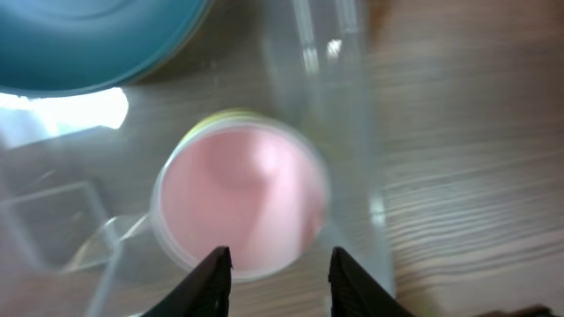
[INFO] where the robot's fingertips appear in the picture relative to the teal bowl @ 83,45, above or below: below
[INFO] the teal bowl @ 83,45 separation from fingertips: 8 inches
